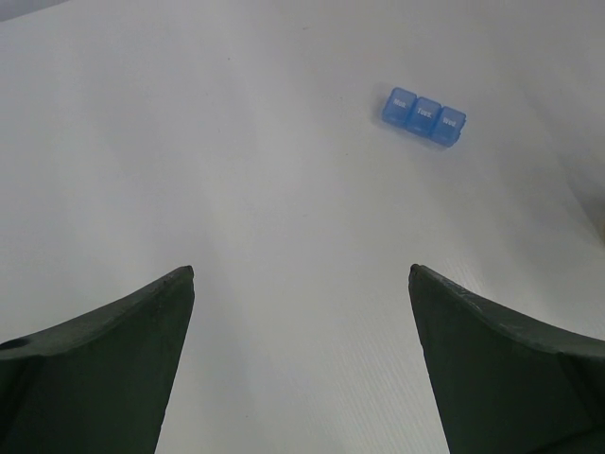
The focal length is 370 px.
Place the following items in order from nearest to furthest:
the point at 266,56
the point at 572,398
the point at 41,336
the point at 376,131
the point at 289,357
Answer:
the point at 572,398 → the point at 41,336 → the point at 289,357 → the point at 376,131 → the point at 266,56

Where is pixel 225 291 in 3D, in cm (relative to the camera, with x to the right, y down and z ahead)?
(-8.1, 6.2, 37.1)

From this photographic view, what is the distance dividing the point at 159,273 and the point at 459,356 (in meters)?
0.338

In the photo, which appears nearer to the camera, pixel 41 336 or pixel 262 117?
pixel 41 336

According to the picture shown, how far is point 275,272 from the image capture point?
1.233 feet

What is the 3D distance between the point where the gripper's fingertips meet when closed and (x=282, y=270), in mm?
229

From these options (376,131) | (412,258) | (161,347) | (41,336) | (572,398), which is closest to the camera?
(572,398)

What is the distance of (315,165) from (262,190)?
0.065 m

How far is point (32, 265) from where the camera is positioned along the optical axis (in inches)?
15.03

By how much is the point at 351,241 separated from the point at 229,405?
19.6 cm

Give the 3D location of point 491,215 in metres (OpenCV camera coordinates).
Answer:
(0.196, -0.016, 0.388)

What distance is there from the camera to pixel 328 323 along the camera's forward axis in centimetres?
35.9

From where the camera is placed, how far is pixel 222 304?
1.205 feet

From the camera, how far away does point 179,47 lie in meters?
0.464

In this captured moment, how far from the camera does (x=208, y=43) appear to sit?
0.465 m

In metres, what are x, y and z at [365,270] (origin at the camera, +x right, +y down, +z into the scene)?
(0.060, 0.041, 0.374)

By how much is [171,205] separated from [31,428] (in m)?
0.355

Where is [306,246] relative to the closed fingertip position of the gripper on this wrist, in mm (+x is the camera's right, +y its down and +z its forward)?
(3, -1, 234)

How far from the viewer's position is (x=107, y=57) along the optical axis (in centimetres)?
46.0

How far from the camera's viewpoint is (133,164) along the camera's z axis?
0.416 metres

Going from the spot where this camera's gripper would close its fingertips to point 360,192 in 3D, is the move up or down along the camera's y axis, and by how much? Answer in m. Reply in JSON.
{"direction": "up", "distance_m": 0.058}

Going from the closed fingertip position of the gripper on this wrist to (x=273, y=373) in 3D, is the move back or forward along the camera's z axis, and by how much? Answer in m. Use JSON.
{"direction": "forward", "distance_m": 0.198}

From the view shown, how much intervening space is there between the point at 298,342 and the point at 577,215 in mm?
320

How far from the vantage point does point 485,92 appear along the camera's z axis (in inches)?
17.07

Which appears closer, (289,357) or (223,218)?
(289,357)

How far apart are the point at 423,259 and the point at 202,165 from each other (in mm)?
259

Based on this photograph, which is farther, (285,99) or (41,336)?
(285,99)
